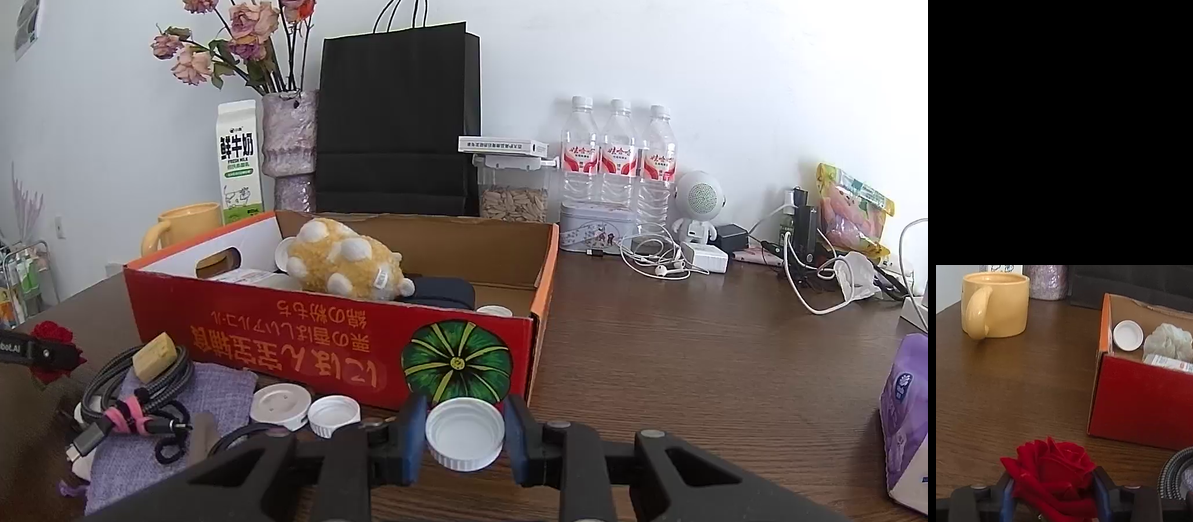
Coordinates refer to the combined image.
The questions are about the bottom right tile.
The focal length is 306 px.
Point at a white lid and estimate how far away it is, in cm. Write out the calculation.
Location: (1127, 335)
Edges: (1116, 324), (1139, 347)
Size in pixels = sqrt((1139 - 1116)^2 + (347 - 324)^2) = 33 px
Physical size: about 4.3 cm
Depth = focal length * physical size / size in pixels = 306 * 4.3 / 33 = 39.9 cm
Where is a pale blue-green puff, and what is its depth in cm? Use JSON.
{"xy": [1166, 340], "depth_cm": 34.8}
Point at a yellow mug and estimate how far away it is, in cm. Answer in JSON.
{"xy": [995, 309], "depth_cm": 37.7}
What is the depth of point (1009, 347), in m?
0.378
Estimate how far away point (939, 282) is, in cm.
73.0
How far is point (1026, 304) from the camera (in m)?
0.411
